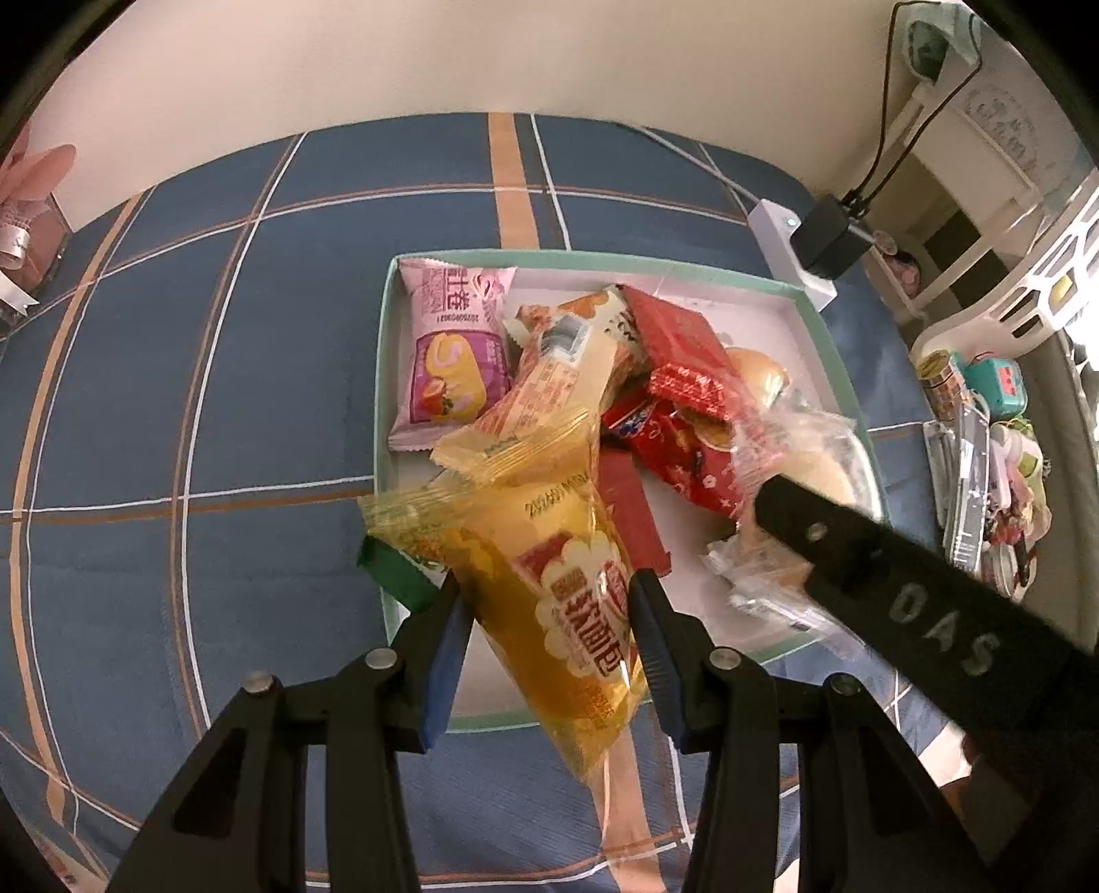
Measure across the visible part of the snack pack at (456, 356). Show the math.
Actual span ≈ 4.3 cm
Edge pixels: (410, 354), (505, 360)
Apparent span = sqrt((505 - 410)^2 + (360 - 354)^2) = 95 px
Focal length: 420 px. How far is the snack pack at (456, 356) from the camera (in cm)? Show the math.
Distance from the camera = focal length * actual span / apparent span = 420 * 4.3 / 95 = 19.0 cm
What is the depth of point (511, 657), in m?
0.10
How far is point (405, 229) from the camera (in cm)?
24.2
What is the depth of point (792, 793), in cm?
16.6
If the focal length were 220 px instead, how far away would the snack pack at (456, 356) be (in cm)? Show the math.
Distance from the camera = focal length * actual span / apparent span = 220 * 4.3 / 95 = 10.0 cm
